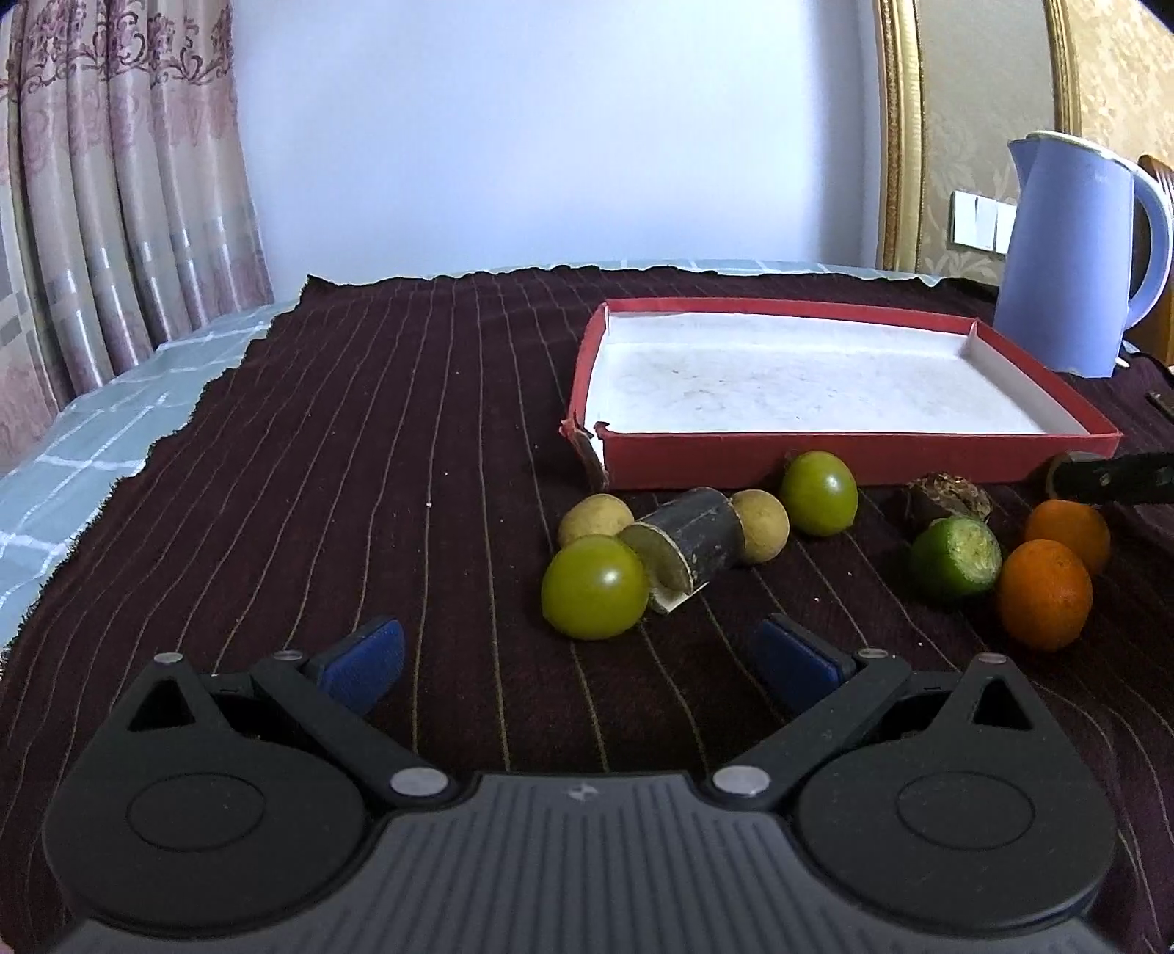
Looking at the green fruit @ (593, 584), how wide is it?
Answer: 0.033 metres
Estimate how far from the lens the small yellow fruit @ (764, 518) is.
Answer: 0.188 metres
